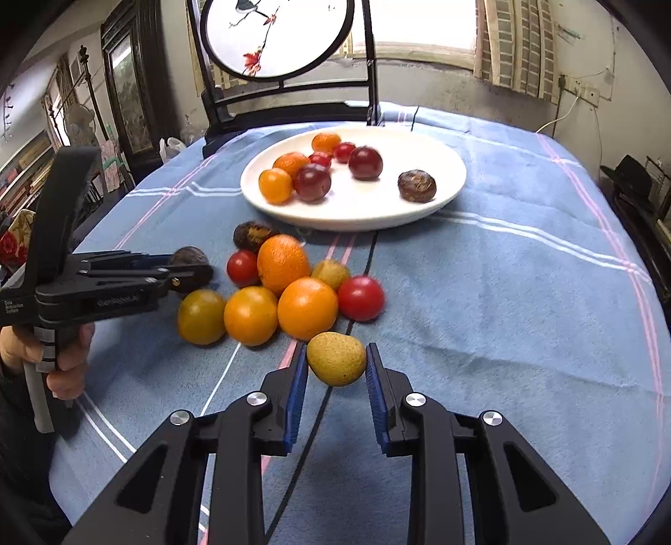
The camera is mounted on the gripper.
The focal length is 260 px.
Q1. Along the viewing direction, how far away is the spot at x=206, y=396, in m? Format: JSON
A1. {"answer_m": 0.144}

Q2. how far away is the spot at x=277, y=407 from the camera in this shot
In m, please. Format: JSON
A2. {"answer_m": 0.075}

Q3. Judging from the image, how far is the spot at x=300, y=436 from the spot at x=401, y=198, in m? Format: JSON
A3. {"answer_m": 0.232}

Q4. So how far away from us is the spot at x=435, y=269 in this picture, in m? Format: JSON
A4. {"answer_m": 0.192}

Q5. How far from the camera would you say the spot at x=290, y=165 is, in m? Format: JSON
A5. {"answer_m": 0.259}

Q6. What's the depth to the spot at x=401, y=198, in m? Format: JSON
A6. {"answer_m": 0.251}

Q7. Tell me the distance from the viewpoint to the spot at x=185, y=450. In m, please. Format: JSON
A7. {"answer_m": 0.050}

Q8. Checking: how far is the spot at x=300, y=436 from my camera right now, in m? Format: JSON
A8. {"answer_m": 0.128}

